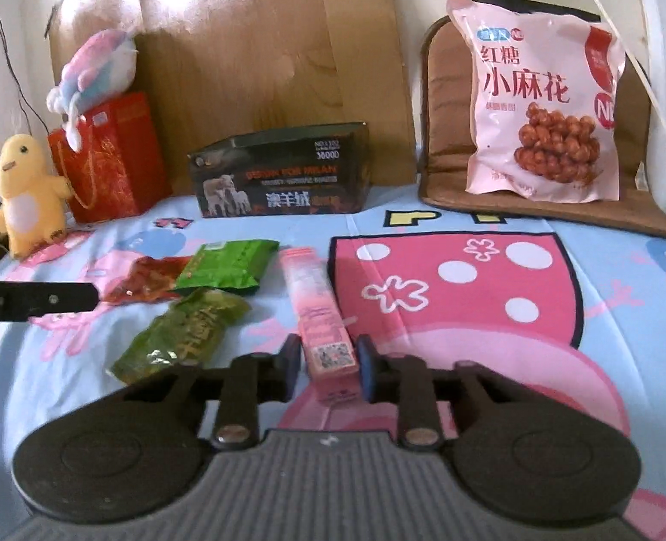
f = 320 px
Prompt: What depth does the camera see the spot at (194, 291) at? Tell me briefly.
Response: Approximately 20.5cm.

Prompt: What depth does the camera see the spot at (183, 432) at? Tell me briefly.
Response: Approximately 5.3cm.

Prompt: What depth does the camera see the spot at (560, 163) at? Tell me briefly.
Response: Approximately 26.0cm.

Prompt: What depth does the camera see the spot at (393, 30) at? Tell me briefly.
Response: Approximately 30.4cm.

Prompt: What depth does the camera see the spot at (529, 250) at? Tell me briefly.
Response: Approximately 21.7cm.

Prompt: What depth does the camera see the spot at (520, 267) at? Tell me briefly.
Response: Approximately 20.1cm.

Prompt: Compute the depth of the spot at (517, 344) in camera coordinates. Tell me briefly.
Response: Close to 14.8cm.

